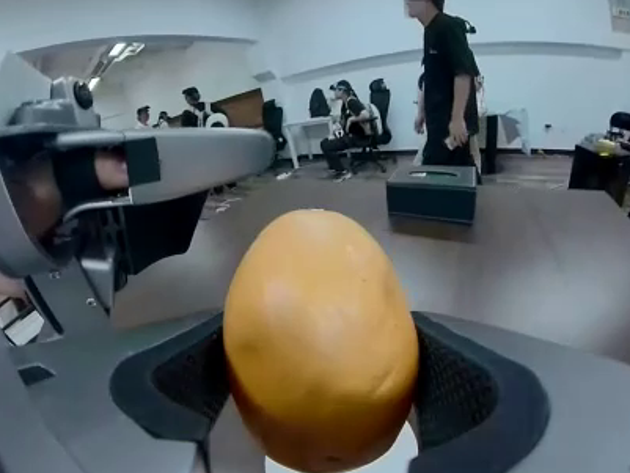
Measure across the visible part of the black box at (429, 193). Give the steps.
Actual size ≈ 19.8 cm
Edge pixels: (386, 192), (474, 195)
Size in pixels = √((474 - 386)² + (195 - 192)²) = 88 px
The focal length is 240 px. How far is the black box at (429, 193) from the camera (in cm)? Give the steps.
Distance = focal length × actual size / size in pixels = 240 × 19.8 / 88 = 54.0 cm
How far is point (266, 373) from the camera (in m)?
0.103
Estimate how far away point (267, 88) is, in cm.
350.2
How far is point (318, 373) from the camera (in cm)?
9.9
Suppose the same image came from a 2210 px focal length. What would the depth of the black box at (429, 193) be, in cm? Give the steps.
Distance = focal length × actual size / size in pixels = 2210 × 19.8 / 88 = 497.2 cm
